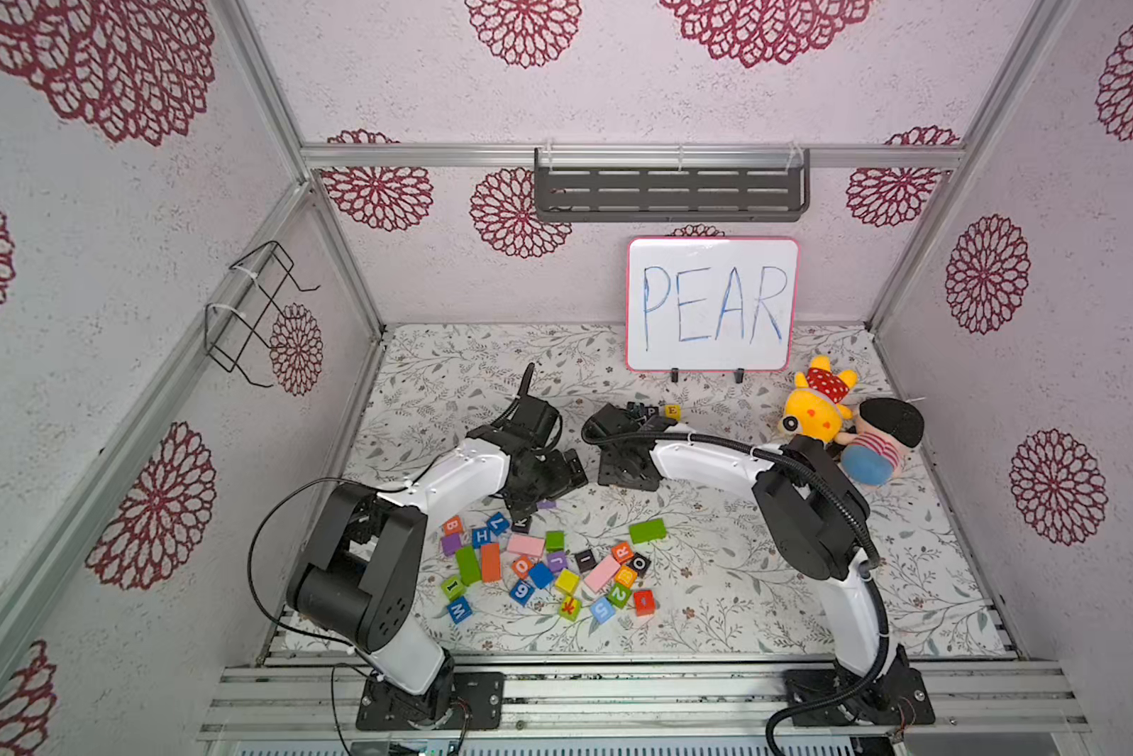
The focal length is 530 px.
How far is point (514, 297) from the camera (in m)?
1.223
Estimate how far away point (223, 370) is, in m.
0.715
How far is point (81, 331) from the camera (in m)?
0.567
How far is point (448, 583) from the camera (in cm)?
85.2
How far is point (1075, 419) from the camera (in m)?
0.763
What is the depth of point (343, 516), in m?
0.474
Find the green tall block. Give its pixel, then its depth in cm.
(468, 562), 87.8 cm
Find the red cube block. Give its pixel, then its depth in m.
(645, 603), 0.822 m
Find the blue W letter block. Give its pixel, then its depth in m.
(459, 610), 0.823 m
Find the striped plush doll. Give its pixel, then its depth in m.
(886, 427), 0.953 m
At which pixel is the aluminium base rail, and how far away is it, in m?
(244, 698), 0.766 m
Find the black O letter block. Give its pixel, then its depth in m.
(639, 562), 0.873 m
